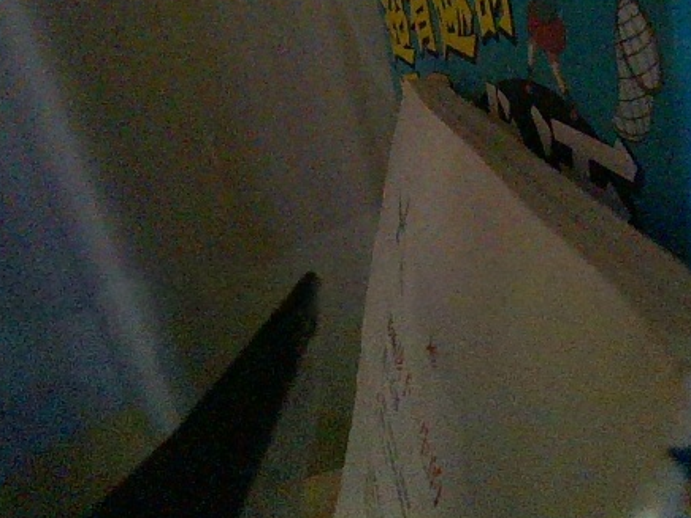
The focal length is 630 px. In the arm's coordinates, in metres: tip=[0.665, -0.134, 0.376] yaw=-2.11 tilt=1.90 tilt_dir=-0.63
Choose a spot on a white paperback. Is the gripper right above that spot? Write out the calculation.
White paperback: at (519, 363)
Spot straight below the gripper: (430, 365)
Error right in the picture ≈ 0.010 m
Error up in the picture ≈ -0.027 m
Picture right, in the arm's axes = (cos(yaw), sin(yaw)) = (cos(-2.11), sin(-2.11)) = (-0.513, -0.858)
Picture up, in the arm's axes = (-sin(yaw), cos(yaw)) = (0.858, -0.513)
Move = error right × picture right + error up × picture up = 0.010 × (-0.513, -0.858) + (-0.027) × (0.858, -0.513) = (-0.028, 0.005) m
Target = tip + move = (0.665, -0.134) + (-0.028, 0.005) = (0.637, -0.129) m
Distance to move = √((-0.028)² + 0.005²) = 0.028 m
Lined up (within 0.02 m)? 0.028 ≥ 0.02, so no
